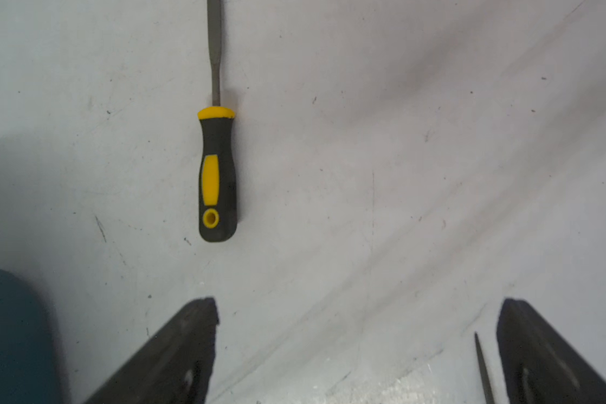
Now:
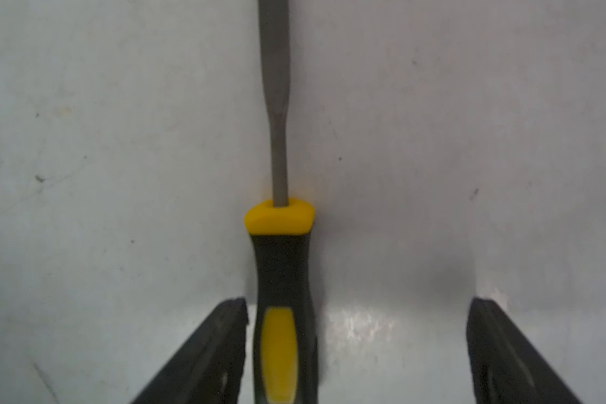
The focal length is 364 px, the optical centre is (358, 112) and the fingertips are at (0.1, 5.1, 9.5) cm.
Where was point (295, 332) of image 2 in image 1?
[218, 167]
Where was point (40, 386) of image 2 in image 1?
[97, 231]
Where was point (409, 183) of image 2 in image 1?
[282, 97]
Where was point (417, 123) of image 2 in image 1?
[283, 66]
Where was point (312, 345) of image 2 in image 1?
[232, 181]
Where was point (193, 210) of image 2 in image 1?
[178, 120]
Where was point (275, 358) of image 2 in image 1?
[208, 182]
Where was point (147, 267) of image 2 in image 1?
[155, 155]
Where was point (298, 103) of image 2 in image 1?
[227, 60]
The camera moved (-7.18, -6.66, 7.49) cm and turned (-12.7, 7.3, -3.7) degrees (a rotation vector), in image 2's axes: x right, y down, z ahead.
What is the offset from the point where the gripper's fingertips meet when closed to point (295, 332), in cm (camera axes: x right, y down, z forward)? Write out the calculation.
In image 1: (218, 167)
Lens distortion: small
Without the rotation = (218, 167) rotated by (12.7, -7.3, 3.7) degrees = (162, 75)
Shift in y = 75 - 332 = -257 px
Pixels from centre = 75 - 112 = -37 px
Depth = (focal length · move down - pixels from centre · move ahead) / shift = (364 · (-6.66) - (-37) · 7.49) / (-257) = (-2424.24 - (-277.13)) / (-257) = -2147.11 / (-257) = 8.4 cm
Right of the camera ≈ -1.5 cm
Down from the camera ≈ 4.7 cm
From the fingertips = (right, down, depth) - fingertips = (-1.5, 4.7, 8.4) - (0.1, 5.1, 9.5) = (-1.6, -0.4, -1.1) cm
Between the fingers? yes
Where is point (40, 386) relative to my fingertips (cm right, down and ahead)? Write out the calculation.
In image 1: (97, 231)
Lens distortion: small
Without the rotation = (97, 231) rotated by (12.7, -7.3, 3.7) degrees = (28, 135)
Shift in y = 135 - 386 = -251 px
Pixels from centre = 135 - 112 = 23 px
Depth = (focal length · move down - pixels from centre · move ahead) / shift = (364 · (-6.66) - 23 · 7.49) / (-251) = (-2424.24 - 172.27) / (-251) = -2596.51 / (-251) = 10.3 cm
Right of the camera ≈ -9.0 cm
Down from the camera ≈ 7.3 cm
From the fingertips = (right, down, depth) - fingertips = (-9.0, 7.3, 10.3) - (0.1, 5.1, 9.5) = (-9.1, 2.2, 0.8) cm
Between the fingers? no
